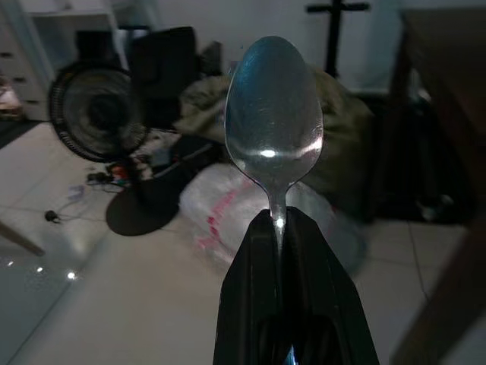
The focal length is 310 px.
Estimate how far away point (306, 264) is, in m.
0.075
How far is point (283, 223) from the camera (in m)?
0.097
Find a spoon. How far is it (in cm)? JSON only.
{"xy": [274, 127], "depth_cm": 11.9}
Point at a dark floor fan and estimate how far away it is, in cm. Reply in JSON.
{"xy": [95, 110], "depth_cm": 97.0}
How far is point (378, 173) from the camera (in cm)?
98.1
